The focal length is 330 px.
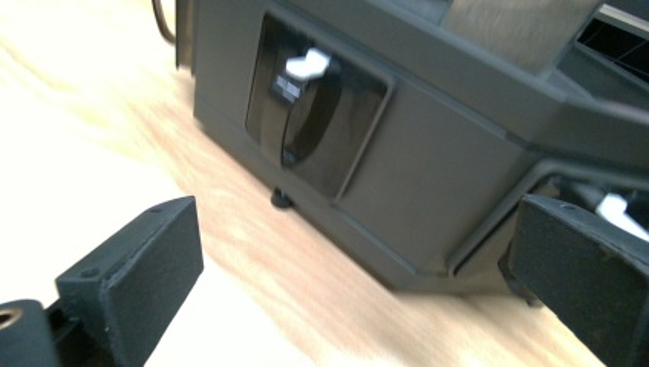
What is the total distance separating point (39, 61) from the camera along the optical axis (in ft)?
0.812

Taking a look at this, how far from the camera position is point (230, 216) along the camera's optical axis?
0.199 meters

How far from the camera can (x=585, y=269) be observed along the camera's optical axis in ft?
0.227

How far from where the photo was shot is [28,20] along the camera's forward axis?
0.280 m

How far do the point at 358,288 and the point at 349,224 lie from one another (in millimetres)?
40

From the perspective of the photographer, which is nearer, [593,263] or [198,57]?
[593,263]

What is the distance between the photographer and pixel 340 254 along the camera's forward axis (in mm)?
203

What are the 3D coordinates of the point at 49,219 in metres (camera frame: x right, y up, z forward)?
(-0.137, -0.018, 0.165)

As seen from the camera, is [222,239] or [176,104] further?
[176,104]

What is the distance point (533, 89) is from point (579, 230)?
5.4cm

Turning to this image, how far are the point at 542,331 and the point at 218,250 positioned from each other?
0.205 metres

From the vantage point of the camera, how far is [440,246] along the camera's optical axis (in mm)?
150

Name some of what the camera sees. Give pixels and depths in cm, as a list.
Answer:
- white marker (306,64): 14.2 cm

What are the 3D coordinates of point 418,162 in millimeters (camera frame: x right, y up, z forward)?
(40, 9, 140)

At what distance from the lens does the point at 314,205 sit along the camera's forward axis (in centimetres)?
19.4

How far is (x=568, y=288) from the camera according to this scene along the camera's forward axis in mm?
74

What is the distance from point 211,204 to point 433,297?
0.146 metres

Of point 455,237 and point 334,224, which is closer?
point 455,237
